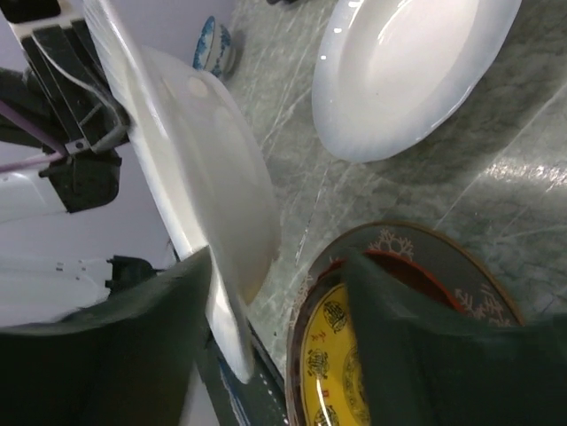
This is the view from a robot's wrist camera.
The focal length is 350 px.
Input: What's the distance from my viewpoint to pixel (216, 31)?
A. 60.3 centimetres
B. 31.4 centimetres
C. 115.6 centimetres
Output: A
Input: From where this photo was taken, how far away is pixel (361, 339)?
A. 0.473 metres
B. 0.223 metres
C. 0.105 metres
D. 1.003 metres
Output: C
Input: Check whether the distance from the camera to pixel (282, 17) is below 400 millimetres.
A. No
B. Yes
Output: A
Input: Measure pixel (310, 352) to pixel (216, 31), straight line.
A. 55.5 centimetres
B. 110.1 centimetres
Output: A
